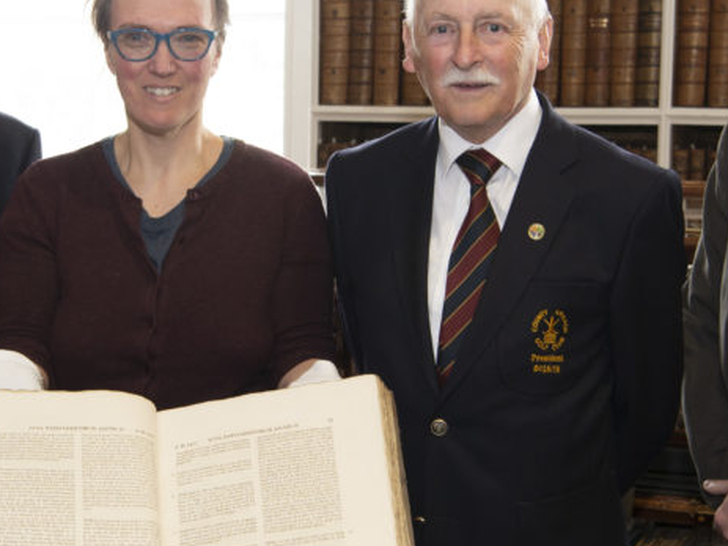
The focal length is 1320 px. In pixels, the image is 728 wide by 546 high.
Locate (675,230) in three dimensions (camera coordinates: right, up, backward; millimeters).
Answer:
(416, 56, -1781)

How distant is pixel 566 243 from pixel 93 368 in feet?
2.04

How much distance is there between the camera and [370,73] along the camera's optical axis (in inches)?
155

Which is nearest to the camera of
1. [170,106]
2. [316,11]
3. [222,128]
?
[170,106]

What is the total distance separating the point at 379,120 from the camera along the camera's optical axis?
3.96m

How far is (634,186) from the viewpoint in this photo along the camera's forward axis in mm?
1733

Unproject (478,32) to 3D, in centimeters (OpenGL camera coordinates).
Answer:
(14, 30, -168)

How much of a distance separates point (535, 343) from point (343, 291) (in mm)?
283

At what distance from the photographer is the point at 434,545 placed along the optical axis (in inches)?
67.5

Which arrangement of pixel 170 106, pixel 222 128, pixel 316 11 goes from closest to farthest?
pixel 170 106 < pixel 316 11 < pixel 222 128

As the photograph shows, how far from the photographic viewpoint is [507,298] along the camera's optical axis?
1.68 metres

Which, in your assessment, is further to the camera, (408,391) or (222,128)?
(222,128)

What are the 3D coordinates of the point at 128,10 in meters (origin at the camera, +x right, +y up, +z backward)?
(-0.29, 0.32, -1.63)

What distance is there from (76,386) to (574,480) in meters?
0.65

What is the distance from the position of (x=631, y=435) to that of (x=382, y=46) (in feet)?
7.51

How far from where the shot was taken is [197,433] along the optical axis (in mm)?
1157

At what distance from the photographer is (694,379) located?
1888 millimetres

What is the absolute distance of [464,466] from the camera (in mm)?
1695

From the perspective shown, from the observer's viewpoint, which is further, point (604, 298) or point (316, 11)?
point (316, 11)

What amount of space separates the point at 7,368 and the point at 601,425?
767mm

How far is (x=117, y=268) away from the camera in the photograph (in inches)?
64.7

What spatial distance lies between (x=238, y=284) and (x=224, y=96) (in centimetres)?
322

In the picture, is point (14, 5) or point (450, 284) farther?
point (14, 5)
